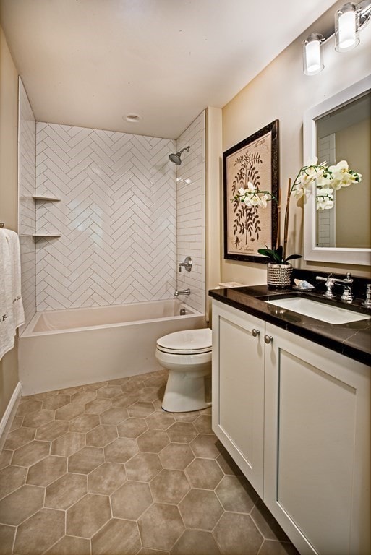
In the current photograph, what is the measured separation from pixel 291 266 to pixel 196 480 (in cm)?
126

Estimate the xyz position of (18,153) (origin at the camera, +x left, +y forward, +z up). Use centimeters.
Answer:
(126, 220, 94)

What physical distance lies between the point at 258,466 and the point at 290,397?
431 mm

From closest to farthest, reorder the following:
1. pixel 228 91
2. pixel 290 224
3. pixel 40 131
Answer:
pixel 290 224 < pixel 228 91 < pixel 40 131

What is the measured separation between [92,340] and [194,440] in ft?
3.92

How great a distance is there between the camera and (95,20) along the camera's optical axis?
162 centimetres

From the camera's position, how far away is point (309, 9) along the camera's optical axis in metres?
1.53

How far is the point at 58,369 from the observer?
2389 millimetres

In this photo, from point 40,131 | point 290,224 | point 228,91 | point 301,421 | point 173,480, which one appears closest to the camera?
point 301,421

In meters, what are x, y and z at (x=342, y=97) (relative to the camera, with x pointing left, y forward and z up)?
(-0.77, 1.43, 0.89)

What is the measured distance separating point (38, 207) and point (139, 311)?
1528 mm

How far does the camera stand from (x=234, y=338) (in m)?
1.41

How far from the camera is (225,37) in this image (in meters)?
1.75

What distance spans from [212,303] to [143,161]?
7.77 ft

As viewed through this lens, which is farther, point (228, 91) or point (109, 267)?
point (109, 267)

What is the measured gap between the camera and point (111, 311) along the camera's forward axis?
3.25 meters

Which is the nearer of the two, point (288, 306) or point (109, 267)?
point (288, 306)

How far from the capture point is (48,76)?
2.16 meters

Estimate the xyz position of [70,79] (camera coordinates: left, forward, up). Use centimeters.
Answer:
(86, 218, 149)

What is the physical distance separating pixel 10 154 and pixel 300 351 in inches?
85.6

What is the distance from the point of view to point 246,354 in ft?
4.30

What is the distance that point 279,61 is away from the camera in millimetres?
1897

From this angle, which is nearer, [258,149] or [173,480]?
[173,480]
